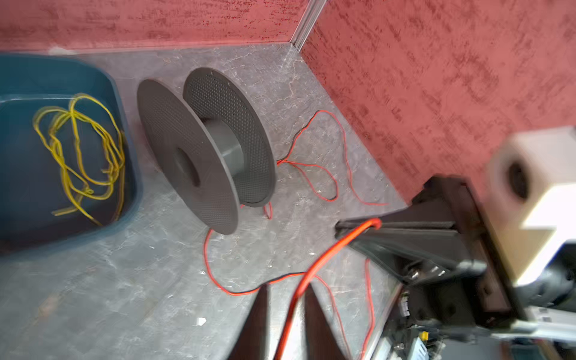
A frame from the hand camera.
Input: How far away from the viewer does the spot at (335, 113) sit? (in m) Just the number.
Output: 0.652
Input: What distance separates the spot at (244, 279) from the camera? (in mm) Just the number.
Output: 335
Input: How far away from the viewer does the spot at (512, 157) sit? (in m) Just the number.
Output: 0.105
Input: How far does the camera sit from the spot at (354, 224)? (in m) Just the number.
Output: 0.156
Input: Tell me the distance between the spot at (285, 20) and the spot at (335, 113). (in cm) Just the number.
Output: 31.1
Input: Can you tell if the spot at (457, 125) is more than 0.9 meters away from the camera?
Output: nope
